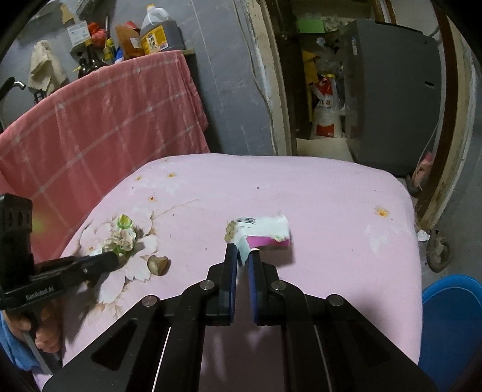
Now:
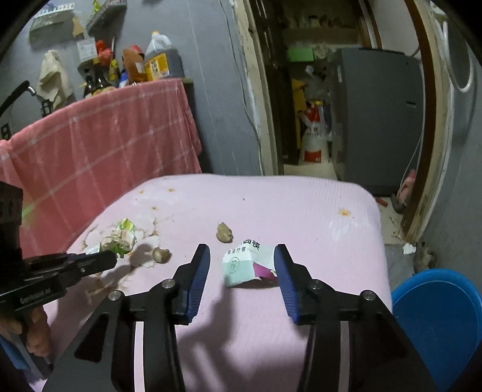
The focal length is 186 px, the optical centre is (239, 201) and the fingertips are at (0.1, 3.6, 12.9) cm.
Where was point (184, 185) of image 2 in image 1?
[187, 168]
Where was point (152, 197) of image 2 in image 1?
[151, 185]
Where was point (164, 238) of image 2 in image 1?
[163, 238]
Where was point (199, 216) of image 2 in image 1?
[205, 210]
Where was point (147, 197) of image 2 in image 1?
[144, 185]
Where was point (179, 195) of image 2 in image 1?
[181, 181]
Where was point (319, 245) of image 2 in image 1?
[355, 254]
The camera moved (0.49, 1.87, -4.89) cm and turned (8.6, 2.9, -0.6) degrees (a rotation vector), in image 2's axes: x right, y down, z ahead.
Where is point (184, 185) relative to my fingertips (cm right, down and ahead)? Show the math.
Match in image 1: (187, 168)
Lens distortion: small
Without the rotation = (187, 168) rotated by (-8.6, -2.9, 0.6) degrees = (178, 195)
Parallax in y = 195 - 185 = 10 px
Pixels from centre = 195 - 201 = -6 px
Depth = (focal length · move down - pixels from centre · move ahead) / parallax = (186 · 1.87 - (-6) · (-4.89)) / 10 = (347.82 - 29.34) / 10 = 318.48 / 10 = 31.8 cm
Right of the camera ≈ -9.7 cm
Down from the camera ≈ -2.8 cm
From the fingertips = (right, down, depth) - fingertips = (-9.7, -2.8, 31.8) - (0.1, 3.6, 12.9) = (-9.8, -6.4, 18.9) cm
Between the fingers? no
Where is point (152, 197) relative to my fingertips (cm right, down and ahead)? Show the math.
Match in image 1: (151, 185)
Lens distortion: too large to triangulate
Depth ≈ 30.3 cm
Right of the camera ≈ -15.3 cm
Down from the camera ≈ -0.6 cm
From the fingertips = (right, down, depth) - fingertips = (-15.3, -0.6, 30.3) - (0.1, 3.6, 12.9) = (-15.4, -4.2, 17.4) cm
Between the fingers? no
